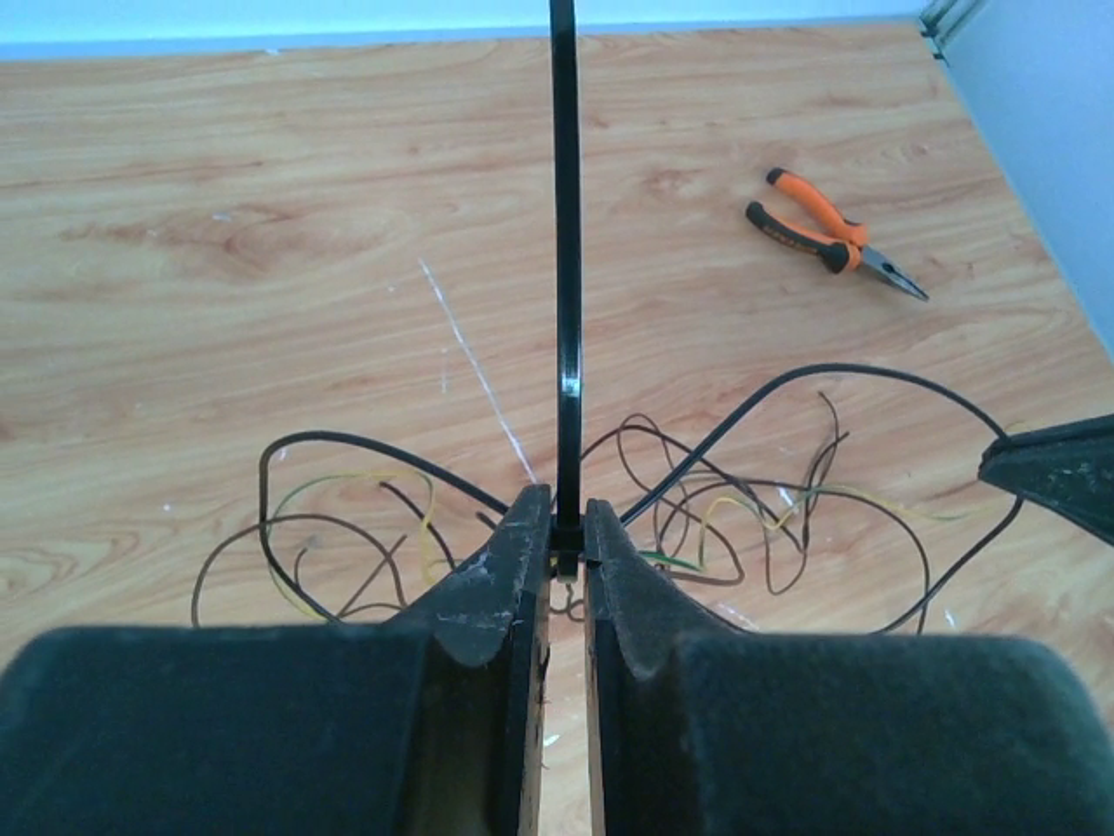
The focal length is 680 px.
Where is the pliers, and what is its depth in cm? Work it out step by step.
Position in the image: (845, 251)
Opposite edges: (826, 268), (856, 223)
Apparent size = sqrt((856 - 826)^2 + (268 - 223)^2) = 54 px
True size ≈ 4.3 cm
Depth = focal length * true size / apparent size = 680 * 4.3 / 54 = 54.1 cm
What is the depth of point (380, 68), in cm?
49.4
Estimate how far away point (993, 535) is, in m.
0.498
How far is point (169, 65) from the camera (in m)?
0.450
